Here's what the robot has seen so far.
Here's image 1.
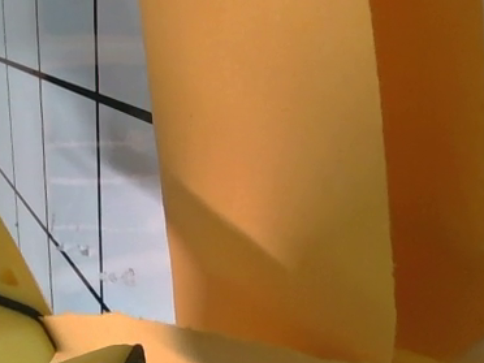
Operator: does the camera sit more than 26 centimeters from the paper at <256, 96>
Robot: no
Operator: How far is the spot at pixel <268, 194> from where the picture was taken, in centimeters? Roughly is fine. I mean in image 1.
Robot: 12 centimeters
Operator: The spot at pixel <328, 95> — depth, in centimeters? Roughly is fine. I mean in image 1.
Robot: 10 centimeters
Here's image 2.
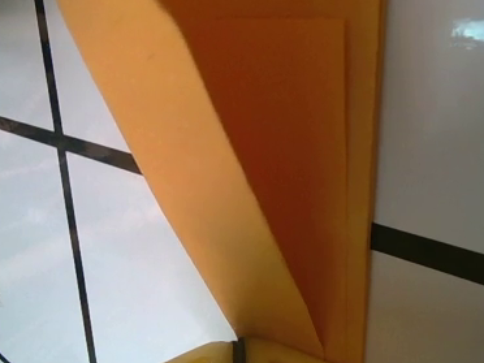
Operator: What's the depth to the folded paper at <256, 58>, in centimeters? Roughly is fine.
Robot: 7 centimeters
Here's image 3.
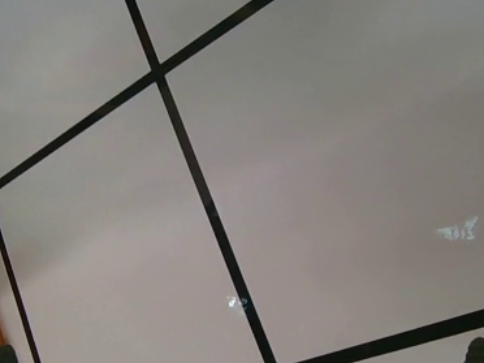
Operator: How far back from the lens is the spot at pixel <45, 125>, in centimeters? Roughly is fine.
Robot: 19 centimeters
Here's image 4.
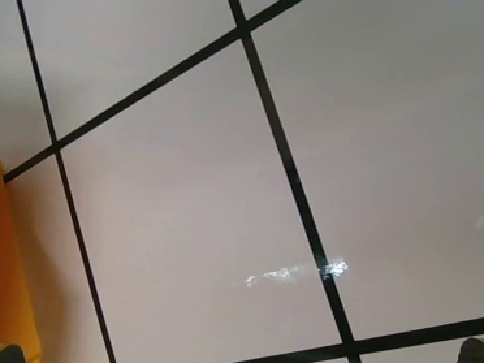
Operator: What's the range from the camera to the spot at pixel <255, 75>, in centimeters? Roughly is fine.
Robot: 16 centimeters
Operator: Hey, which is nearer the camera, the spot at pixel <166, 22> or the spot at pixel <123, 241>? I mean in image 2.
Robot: the spot at pixel <166, 22>
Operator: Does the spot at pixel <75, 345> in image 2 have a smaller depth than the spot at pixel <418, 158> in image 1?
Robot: no
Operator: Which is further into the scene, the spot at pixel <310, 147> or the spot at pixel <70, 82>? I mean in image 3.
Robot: the spot at pixel <70, 82>
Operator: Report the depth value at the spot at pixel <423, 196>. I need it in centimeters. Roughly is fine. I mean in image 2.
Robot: 6 centimeters
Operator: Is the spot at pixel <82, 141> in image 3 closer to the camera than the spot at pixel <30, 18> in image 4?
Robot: yes
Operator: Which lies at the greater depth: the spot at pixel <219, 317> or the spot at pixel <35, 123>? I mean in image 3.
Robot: the spot at pixel <35, 123>
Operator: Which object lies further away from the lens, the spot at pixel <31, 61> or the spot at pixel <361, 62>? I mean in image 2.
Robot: the spot at pixel <31, 61>
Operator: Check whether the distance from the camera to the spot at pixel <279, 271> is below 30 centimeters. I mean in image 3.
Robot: yes
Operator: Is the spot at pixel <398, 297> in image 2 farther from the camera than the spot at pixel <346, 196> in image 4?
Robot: no
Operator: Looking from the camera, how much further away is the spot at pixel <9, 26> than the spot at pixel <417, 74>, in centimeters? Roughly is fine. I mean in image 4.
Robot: 9 centimeters
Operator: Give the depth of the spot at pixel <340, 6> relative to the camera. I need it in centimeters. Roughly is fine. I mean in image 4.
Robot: 14 centimeters
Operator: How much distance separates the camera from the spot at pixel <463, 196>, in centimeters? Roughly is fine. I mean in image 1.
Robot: 8 centimeters
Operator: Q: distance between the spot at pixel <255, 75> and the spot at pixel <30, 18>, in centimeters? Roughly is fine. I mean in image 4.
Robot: 12 centimeters
